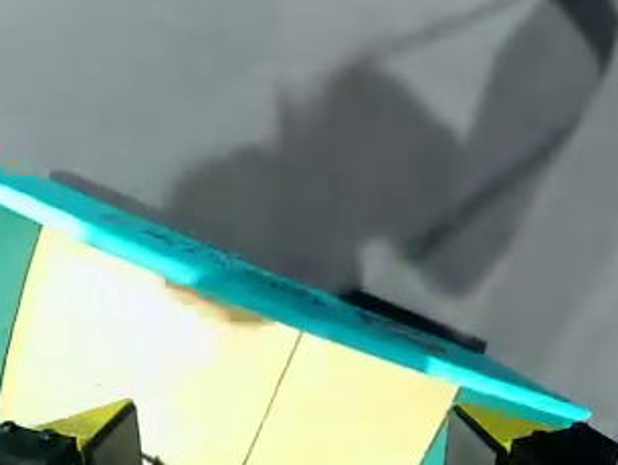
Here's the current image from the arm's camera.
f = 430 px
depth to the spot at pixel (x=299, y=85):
30.8 centimeters
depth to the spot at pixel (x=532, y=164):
33.8 centimeters
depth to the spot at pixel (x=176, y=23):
29.3 centimeters
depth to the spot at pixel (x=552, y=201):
34.2 centimeters
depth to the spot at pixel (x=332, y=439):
30.9 centimeters
